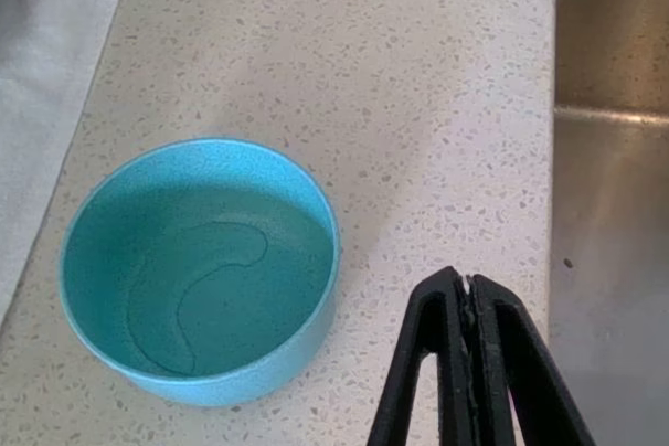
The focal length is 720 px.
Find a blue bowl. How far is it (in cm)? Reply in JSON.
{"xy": [201, 248], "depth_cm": 33.7}
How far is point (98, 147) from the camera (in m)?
0.379
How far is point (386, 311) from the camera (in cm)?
34.0
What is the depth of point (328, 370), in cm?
32.8
